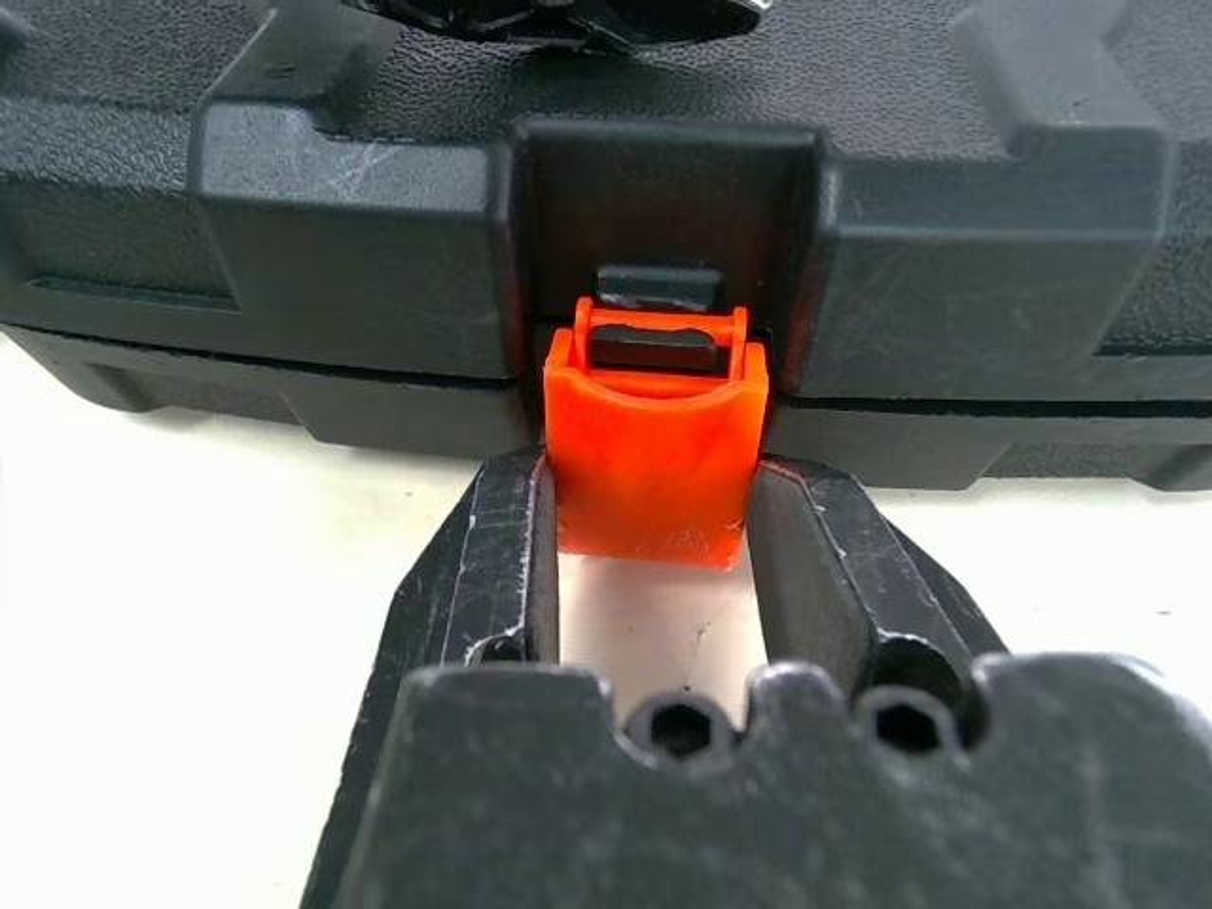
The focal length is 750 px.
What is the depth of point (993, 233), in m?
0.077
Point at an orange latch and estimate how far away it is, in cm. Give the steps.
Location: (650, 445)
Opposite edges: (546, 427), (758, 439)
Span in pixels = √((758 − 546)² + (439 − 427)²) = 212 px
Real span ≈ 2.6 cm
Distance = focal length × real span / span in pixels = 750 × 2.6 / 212 = 9.2 cm
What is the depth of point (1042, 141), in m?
0.078
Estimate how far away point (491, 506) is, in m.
0.083
